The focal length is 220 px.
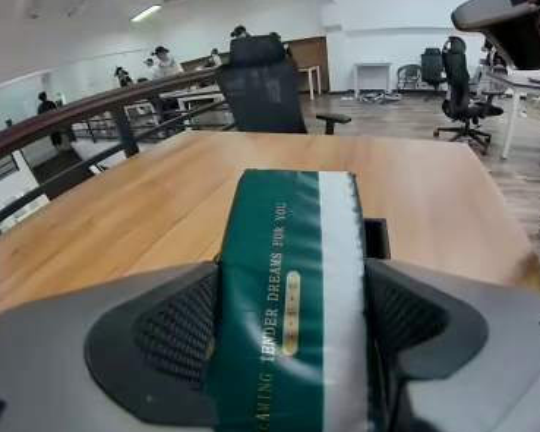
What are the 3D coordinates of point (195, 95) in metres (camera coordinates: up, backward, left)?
(1.327, -2.223, 0.891)

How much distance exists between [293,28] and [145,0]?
155.23 inches

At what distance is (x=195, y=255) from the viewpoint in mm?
308

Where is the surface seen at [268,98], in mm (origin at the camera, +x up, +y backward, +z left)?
(659, -1132, 18)

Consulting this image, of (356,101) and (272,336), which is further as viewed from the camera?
(356,101)

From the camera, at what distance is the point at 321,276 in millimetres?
90

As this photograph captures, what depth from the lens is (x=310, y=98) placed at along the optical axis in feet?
14.584

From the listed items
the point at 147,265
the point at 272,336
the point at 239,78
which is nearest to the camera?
the point at 272,336

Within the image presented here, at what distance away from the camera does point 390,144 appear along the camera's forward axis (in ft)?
1.582

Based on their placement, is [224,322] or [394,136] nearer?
[224,322]

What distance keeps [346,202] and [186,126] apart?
119.84 inches

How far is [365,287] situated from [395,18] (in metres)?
5.336

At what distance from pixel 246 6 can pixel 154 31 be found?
3016 mm

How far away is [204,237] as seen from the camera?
0.334 metres

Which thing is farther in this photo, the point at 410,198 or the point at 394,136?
the point at 394,136

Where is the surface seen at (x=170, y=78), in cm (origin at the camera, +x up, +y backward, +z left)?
(65.7, -92.0, 52.1)

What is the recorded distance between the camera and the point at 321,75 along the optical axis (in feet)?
14.406

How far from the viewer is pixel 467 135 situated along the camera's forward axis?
1.709m

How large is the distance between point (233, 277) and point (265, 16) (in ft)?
19.261

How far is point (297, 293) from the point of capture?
88 mm

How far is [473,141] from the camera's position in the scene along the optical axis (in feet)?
5.691

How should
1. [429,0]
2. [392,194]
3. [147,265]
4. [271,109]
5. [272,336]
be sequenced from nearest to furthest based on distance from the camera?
[272,336], [147,265], [392,194], [271,109], [429,0]

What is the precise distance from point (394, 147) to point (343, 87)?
493.6 centimetres
